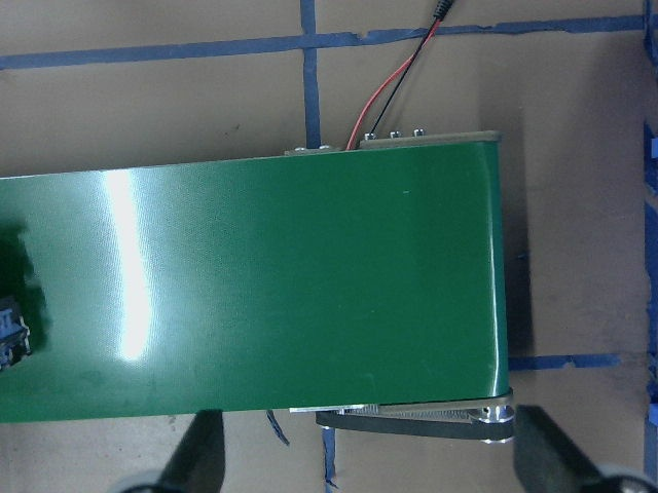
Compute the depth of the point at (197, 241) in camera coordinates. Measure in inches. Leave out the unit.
11.1
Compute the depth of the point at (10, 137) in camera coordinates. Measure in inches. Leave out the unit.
13.9
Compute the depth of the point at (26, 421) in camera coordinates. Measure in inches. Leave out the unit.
11.5
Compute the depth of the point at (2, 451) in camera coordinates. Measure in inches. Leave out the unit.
14.6
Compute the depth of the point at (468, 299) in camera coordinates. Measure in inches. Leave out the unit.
11.0
